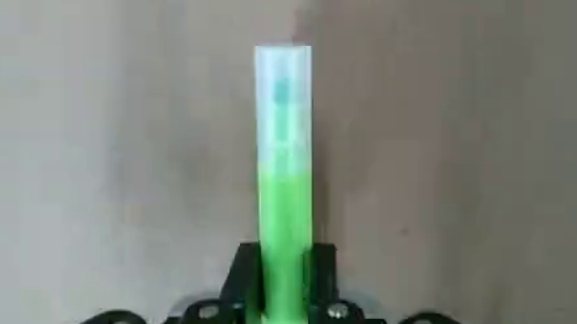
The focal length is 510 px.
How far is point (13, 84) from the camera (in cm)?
18.9
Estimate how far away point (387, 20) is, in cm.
18.6
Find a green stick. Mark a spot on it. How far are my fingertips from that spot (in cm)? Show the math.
Where the fingertips would meet: pixel (288, 270), depth ≈ 15.6 cm
Green stick: pixel (283, 179), depth ≈ 14.7 cm
Forward = object depth − fingertip depth = 14.7 − 15.6 = -0.9 cm
Right of the fingertips ≈ -0.1 cm
Down from the fingertips ≈ -2.9 cm
Total distance = √(forward² + right² + down²) = √((-0.9)² + (-0.1)² + (-2.9)²) = 3.0 cm
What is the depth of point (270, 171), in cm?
14.8
